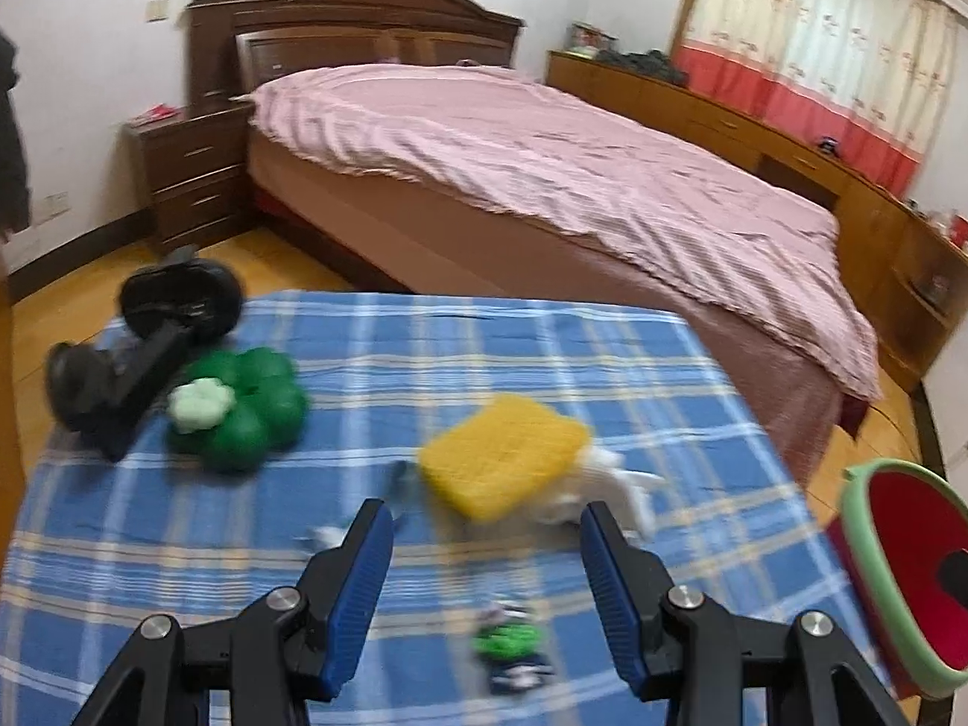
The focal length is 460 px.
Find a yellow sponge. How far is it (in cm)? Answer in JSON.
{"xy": [516, 446], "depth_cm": 23.9}
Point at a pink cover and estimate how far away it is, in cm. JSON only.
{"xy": [590, 157], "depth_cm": 117.7}
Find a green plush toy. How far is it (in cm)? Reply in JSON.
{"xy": [238, 406], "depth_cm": 23.5}
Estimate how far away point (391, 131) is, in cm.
106.7
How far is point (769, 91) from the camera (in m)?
2.158
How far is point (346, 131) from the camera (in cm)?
110.5
